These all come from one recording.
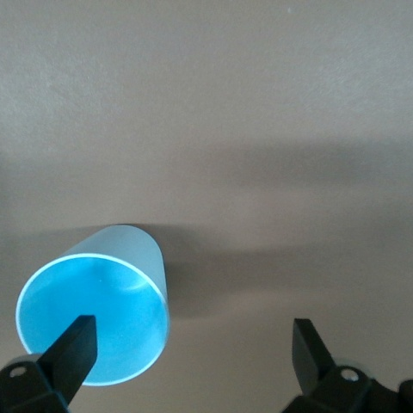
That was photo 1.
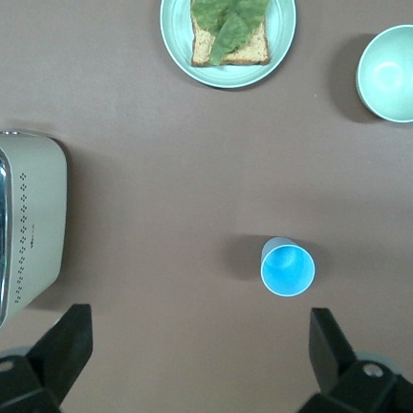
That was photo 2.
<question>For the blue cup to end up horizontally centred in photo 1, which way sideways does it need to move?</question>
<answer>right</answer>
